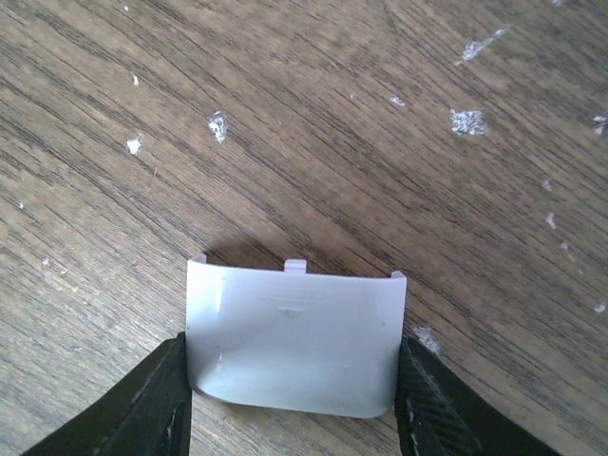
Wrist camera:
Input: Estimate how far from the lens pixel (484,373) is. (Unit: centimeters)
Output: Its depth is about 9.5 centimeters.
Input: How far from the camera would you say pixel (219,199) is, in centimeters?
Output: The depth is 9.8 centimeters.
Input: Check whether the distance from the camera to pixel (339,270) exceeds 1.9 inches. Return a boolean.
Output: true
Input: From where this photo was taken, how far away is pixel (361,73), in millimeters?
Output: About 93 millimeters from the camera.
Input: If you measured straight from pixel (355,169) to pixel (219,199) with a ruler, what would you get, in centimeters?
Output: Straight line: 3.6 centimeters.
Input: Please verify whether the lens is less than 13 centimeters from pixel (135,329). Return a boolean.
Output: true
